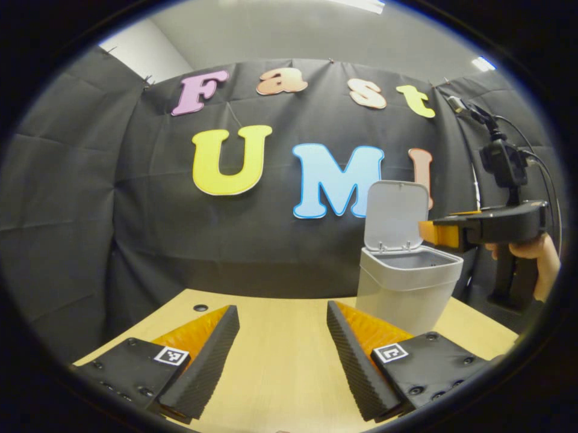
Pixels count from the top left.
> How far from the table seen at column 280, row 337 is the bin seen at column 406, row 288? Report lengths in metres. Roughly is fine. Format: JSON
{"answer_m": 0.40}
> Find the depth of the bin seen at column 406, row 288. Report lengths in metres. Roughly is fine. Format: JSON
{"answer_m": 0.30}
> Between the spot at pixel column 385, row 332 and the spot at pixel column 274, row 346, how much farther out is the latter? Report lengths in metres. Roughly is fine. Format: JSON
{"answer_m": 0.34}
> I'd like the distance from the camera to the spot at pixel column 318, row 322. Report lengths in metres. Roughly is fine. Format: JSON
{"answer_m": 0.56}
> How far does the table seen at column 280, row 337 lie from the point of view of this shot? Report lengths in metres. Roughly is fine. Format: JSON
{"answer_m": 0.47}
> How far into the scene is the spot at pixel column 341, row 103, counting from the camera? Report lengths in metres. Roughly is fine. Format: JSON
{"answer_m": 0.72}
